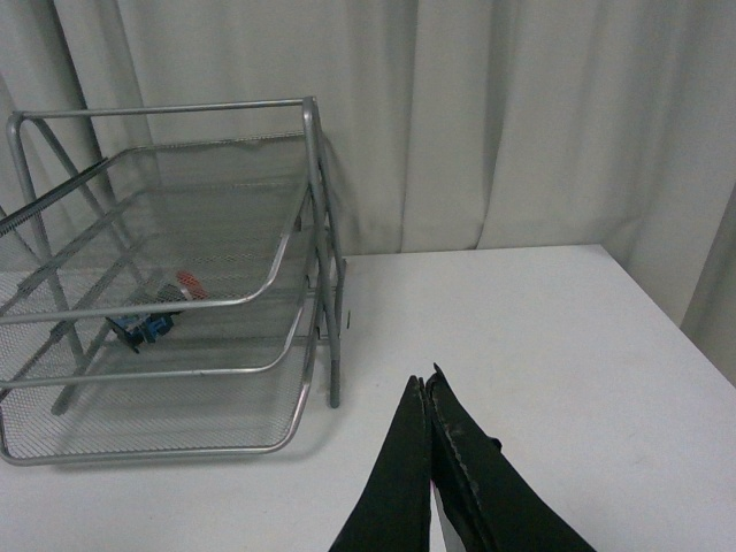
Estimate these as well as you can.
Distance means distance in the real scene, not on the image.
Please determine how far apart pixel (459, 362) and pixel (511, 483) are. Roughly is fine. Say it as you would aloud. -> Forty-five centimetres
I'd like to know the distance between pixel (177, 142) and pixel (156, 155). Roughly is fine. Say it as you would aloud. -> Four centimetres
Please tell me the depth of pixel (177, 142) as seen from the camera. Roughly is fine. Say it as you would aloud. -> Fifty-eight centimetres
Work out how much farther pixel (697, 106) lies from the camera than pixel (481, 513) does. Roughly is fine. Say it as you would aloud. -> Forty-eight centimetres
How far does pixel (156, 155) lie from the point of view of this shot? Roughly is fine. Say it as you would aloud. -> Fifty-nine centimetres
Which is at a greater distance from the camera, pixel (403, 206) or pixel (459, 362)? -> Pixel (403, 206)
Pixel (511, 483): more than 4 centimetres from the lens or not? Write 1 for yes and 0 for no. -> 1
